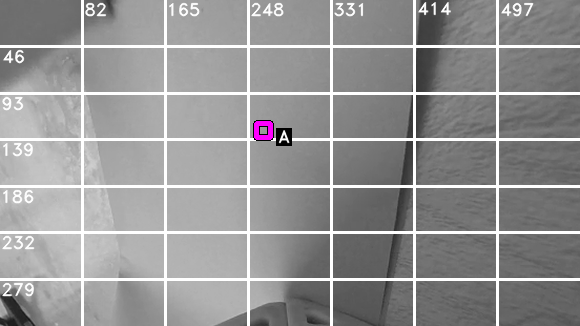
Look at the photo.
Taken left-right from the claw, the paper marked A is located 0.6 cm to the left.
